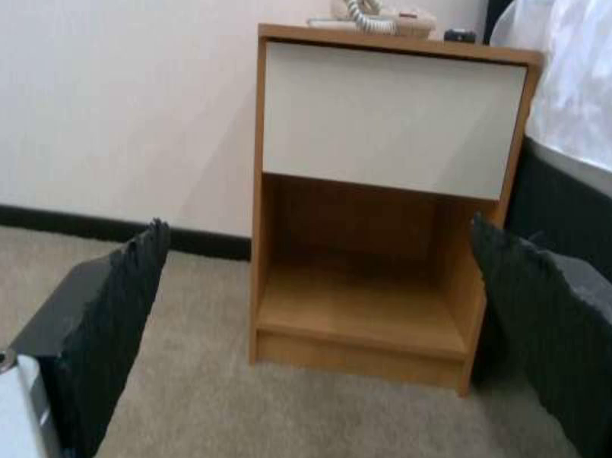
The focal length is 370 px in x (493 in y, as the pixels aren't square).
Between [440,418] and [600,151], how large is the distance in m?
0.382

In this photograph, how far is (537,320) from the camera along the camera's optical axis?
0.094 meters

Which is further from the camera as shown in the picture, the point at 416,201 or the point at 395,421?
the point at 416,201

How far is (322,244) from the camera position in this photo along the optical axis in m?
0.915

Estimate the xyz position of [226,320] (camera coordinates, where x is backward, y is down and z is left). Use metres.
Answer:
(-0.765, 0.143, 0.168)

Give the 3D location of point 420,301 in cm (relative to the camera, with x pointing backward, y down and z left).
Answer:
(-75.4, 10.9, -22.8)

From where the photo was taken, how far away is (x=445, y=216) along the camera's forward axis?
0.803 meters

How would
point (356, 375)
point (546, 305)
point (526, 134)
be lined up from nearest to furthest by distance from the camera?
1. point (546, 305)
2. point (526, 134)
3. point (356, 375)

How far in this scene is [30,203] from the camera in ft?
3.167

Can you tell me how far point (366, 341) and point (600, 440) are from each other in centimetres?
58.3

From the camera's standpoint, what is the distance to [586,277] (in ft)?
0.291

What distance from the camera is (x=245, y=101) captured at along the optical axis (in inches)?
33.35

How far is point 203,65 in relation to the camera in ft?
2.726

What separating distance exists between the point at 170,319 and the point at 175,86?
1.313 ft

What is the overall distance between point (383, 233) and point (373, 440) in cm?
41.4

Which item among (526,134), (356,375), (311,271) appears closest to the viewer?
(526,134)

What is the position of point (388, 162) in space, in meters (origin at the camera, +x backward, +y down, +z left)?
(-0.547, -0.073, -0.120)

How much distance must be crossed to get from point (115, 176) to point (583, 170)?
0.943 m

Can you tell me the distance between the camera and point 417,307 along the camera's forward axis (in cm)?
73.3

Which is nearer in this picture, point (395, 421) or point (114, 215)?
point (395, 421)

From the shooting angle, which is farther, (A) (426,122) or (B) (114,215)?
(B) (114,215)

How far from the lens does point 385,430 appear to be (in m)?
0.583

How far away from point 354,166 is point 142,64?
0.573 metres
